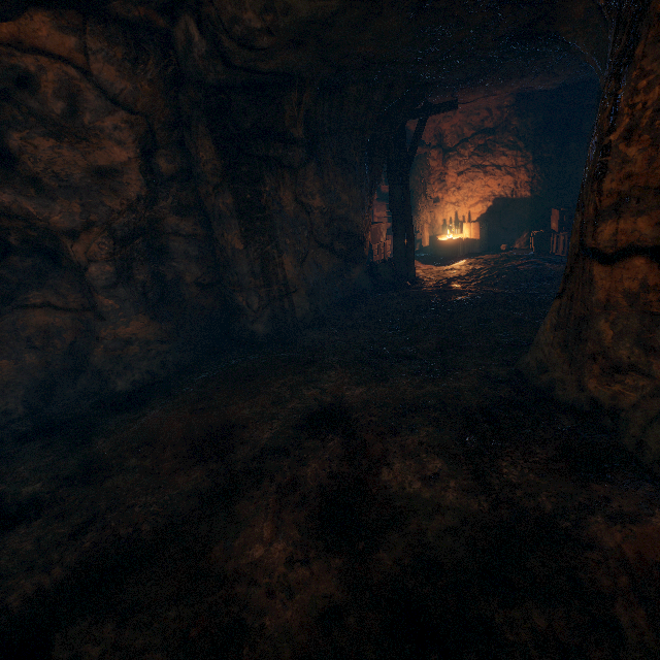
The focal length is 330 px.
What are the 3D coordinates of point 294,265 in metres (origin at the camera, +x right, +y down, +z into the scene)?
(-0.75, -1.35, 6.93)

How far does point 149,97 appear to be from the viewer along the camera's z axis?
5109 millimetres

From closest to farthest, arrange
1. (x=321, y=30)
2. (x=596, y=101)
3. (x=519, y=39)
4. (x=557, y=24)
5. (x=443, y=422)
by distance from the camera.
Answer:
(x=443, y=422) < (x=321, y=30) < (x=557, y=24) < (x=519, y=39) < (x=596, y=101)

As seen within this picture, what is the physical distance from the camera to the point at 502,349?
4957 millimetres

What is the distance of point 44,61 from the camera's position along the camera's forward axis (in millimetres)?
4156

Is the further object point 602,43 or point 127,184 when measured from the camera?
point 127,184

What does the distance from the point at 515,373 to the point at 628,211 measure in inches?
88.3

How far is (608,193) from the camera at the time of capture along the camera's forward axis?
8.55 ft

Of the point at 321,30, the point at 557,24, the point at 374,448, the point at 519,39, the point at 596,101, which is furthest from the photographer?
the point at 596,101

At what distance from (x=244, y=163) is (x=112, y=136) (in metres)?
2.02

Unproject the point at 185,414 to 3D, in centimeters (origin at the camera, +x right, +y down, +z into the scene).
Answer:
(-190, 110, 433)

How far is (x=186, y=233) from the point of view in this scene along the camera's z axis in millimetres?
6641

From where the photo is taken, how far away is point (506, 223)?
11578mm

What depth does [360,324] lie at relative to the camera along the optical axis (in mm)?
6793

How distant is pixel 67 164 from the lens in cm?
511

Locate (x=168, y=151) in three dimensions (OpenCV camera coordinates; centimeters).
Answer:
(-288, -319, 589)

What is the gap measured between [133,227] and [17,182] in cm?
153

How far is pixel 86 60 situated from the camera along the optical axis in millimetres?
4312

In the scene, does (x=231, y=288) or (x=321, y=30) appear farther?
(x=231, y=288)

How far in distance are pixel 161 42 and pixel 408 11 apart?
11.7 ft

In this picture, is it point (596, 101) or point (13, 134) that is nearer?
point (13, 134)

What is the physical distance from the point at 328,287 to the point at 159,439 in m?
5.18

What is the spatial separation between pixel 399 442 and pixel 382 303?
15.5ft
